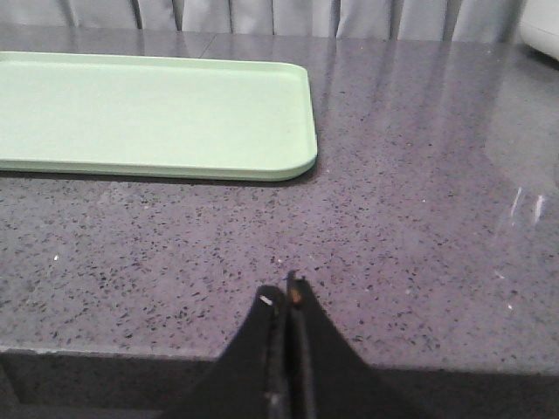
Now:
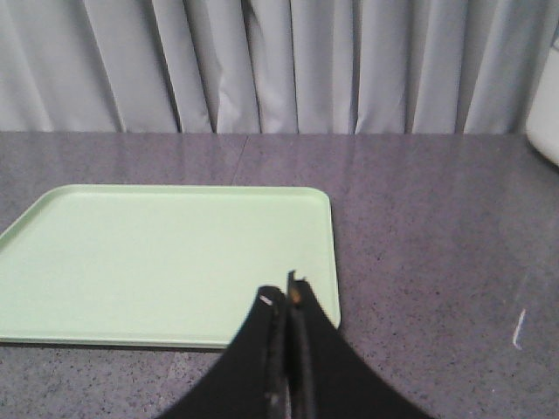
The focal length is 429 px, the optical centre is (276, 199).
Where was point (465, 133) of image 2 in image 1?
[454, 40]
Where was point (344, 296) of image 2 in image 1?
[322, 145]
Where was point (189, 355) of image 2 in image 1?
[129, 184]
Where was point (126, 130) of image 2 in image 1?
[78, 24]
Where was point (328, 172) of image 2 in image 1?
[306, 61]
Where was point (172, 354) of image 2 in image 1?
[108, 183]
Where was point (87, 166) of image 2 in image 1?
[29, 47]
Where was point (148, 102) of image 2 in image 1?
out of view
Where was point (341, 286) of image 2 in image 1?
[318, 138]
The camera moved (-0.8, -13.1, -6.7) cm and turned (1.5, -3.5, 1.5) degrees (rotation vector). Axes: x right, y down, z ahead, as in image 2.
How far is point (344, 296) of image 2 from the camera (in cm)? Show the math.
Match in image 1: (322, 145)
Lens distortion: small
Without the rotation = (322, 145) rotated by (-1.5, 3.5, -1.5) degrees = (347, 154)
Disparity in y = 154 - 296 = -142 px
Pixels from centre = 154 - 199 = -45 px
Depth = (focal length * move down - pixels from centre * move ahead) / disparity = (429 * (-13.1) - (-45) * (-6.7)) / (-142) = (-5619.9 - 301.5) / (-142) = -5921.4 / (-142) = 41.7 cm
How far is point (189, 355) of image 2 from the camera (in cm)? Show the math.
Match in image 1: (129, 184)
Lens distortion: small
Without the rotation = (129, 184) rotated by (-1.5, 3.5, -1.5) degrees = (158, 199)
Disparity in y = 199 - 355 = -156 px
Pixels from centre = 199 - 199 = 0 px
Depth = (focal length * move down - pixels from centre * move ahead) / disparity = (429 * (-13.1) - 0 * (-6.7)) / (-156) = (-5619.9 - 0) / (-156) = -5619.9 / (-156) = 36.0 cm
